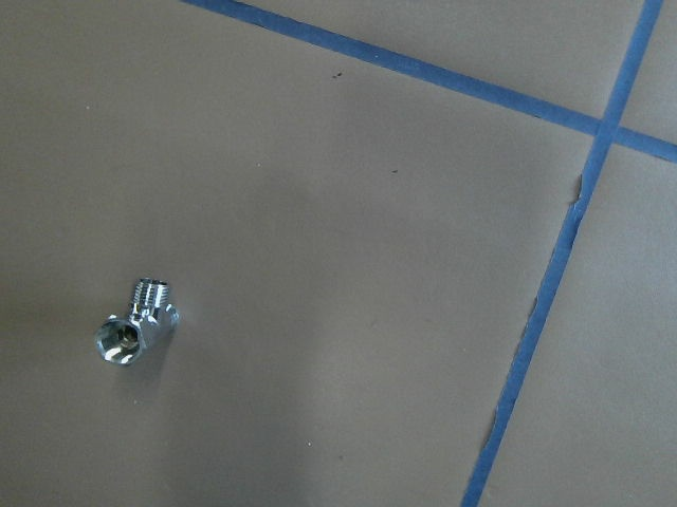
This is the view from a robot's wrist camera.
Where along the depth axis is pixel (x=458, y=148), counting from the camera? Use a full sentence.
The camera is separated from pixel (x=458, y=148) by 288 mm.
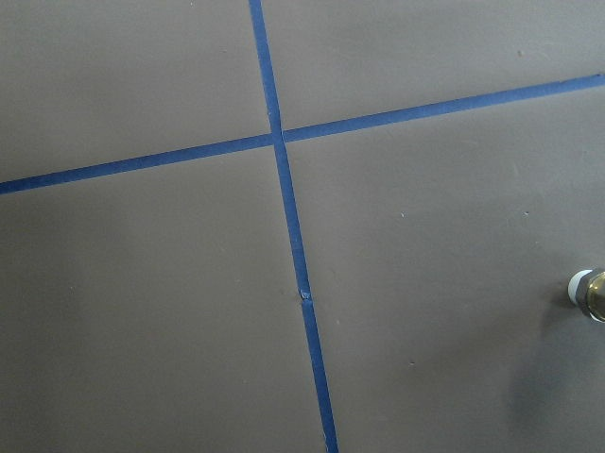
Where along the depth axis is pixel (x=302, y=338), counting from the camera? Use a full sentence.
The camera is separated from pixel (x=302, y=338) by 367 mm.
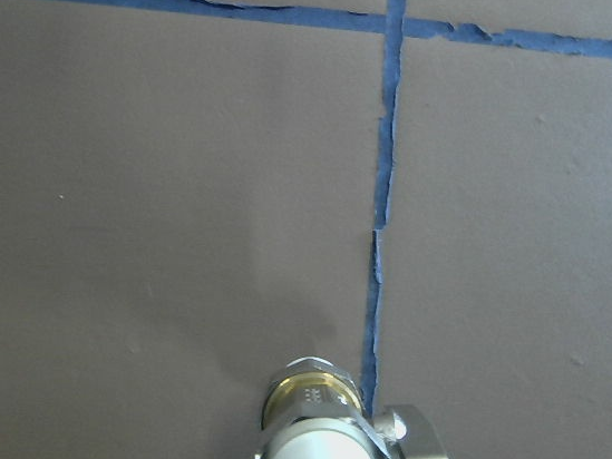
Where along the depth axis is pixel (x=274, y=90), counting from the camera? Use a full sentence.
The camera is separated from pixel (x=274, y=90) by 258 mm.
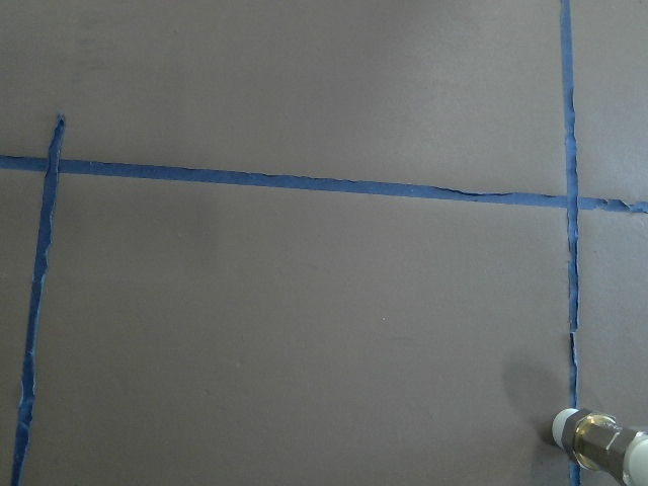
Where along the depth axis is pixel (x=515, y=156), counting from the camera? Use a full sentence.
The camera is separated from pixel (x=515, y=156) by 383 mm.
